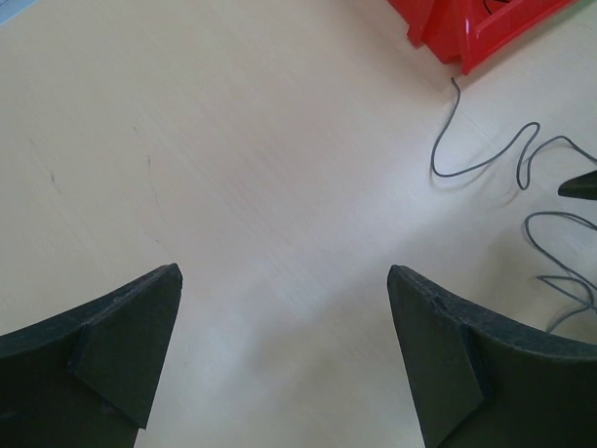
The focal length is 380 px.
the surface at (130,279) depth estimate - 0.283 meters.
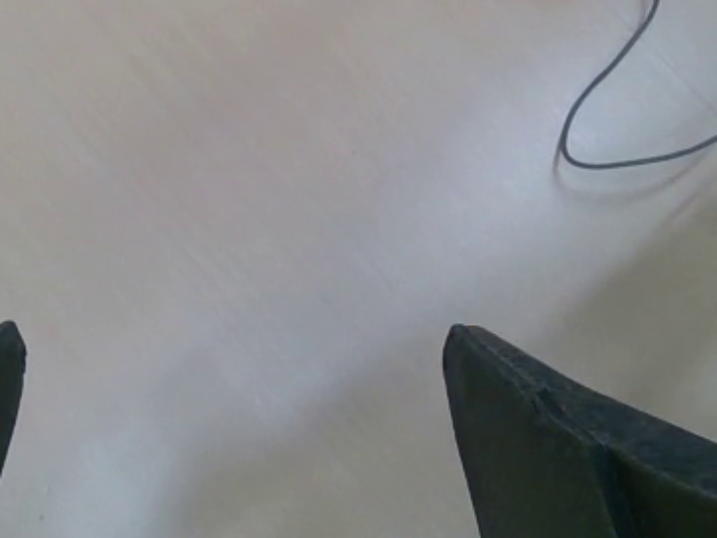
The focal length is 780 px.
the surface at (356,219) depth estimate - 0.287 meters.
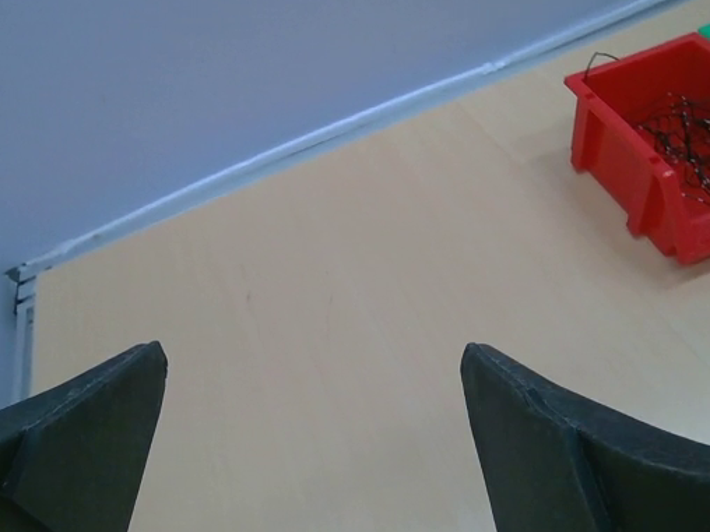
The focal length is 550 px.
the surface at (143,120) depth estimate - 0.567 meters.
